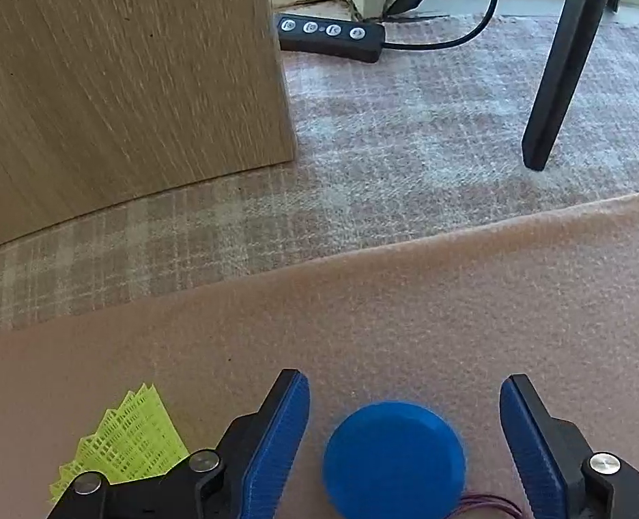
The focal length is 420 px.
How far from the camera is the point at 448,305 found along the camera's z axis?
6.26 inches

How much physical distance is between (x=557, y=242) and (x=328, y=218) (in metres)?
0.10

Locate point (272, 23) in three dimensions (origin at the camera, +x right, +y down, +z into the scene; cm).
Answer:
(-2.1, -8.5, 13.6)

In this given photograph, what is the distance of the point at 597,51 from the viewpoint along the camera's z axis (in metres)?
0.21

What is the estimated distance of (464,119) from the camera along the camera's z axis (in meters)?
0.19

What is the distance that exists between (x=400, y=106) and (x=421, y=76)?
2.7 centimetres

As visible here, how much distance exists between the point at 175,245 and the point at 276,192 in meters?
0.05

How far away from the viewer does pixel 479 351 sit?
15.1cm

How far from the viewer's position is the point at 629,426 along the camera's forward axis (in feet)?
0.42

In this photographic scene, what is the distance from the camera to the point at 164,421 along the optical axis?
13.4cm

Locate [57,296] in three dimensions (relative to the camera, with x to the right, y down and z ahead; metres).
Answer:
(-0.137, 0.017, 0.186)

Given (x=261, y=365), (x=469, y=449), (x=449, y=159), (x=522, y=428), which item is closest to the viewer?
(x=522, y=428)

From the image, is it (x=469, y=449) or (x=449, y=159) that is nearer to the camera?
(x=469, y=449)

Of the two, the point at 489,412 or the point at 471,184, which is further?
the point at 471,184

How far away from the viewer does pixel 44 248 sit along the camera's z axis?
19.8cm

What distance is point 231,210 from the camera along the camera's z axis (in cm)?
19.0

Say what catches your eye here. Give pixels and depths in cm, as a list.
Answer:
- blue round lid (394, 478): 12.7 cm
